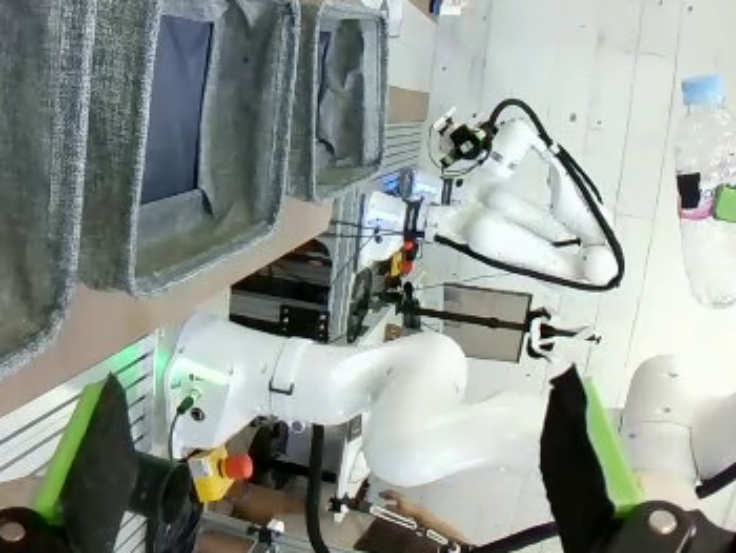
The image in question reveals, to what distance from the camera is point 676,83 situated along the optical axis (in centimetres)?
320.9

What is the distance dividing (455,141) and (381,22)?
0.97 metres

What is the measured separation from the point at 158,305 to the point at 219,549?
736 millimetres

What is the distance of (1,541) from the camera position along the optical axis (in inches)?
3.59

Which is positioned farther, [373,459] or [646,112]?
[646,112]

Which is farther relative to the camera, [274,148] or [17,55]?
[274,148]

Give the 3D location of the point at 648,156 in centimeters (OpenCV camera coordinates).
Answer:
(129.5, -52.3, 330.8)

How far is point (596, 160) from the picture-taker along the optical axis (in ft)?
11.08

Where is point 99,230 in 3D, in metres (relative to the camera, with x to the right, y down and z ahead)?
(-0.162, -0.026, 0.442)

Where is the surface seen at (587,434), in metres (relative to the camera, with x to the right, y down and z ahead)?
(0.036, 0.026, 0.119)

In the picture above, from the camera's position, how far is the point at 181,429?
1.03 m

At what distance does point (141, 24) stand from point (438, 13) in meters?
2.66

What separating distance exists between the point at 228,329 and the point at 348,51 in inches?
16.60

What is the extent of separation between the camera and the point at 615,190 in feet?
11.09

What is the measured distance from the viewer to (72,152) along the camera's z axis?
0.35 m

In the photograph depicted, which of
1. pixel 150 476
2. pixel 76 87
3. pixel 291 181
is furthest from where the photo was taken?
pixel 150 476

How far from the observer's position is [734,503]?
3.44 m

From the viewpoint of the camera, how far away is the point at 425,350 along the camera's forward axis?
101.3cm

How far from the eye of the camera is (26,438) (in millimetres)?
718

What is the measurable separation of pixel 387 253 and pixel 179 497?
130.1 cm

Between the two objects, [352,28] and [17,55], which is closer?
[17,55]

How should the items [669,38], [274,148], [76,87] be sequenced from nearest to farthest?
[76,87], [274,148], [669,38]

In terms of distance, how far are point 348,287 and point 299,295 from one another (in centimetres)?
24.2
